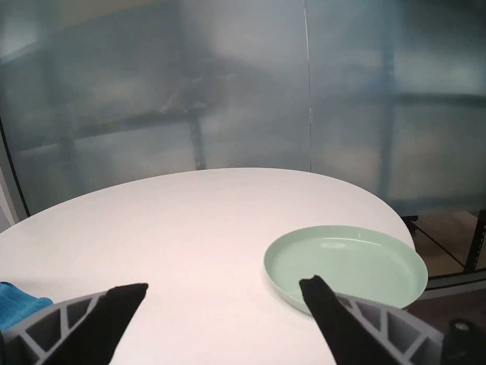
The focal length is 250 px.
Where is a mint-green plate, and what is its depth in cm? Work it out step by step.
Location: (362, 262)
Opposite edges: (266, 272), (424, 263)
Size in the image = sqrt((424 - 266)**2 + (272 - 263)**2) = 158 px
Actual size ~ 18.1 cm
Distance = focal length * actual size / size in the image = 250 * 18.1 / 158 = 28.6 cm
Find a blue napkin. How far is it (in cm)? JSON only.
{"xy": [7, 304], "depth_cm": 28.8}
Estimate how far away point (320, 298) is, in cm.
9.2
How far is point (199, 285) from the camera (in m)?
0.313
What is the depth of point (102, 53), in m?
0.895
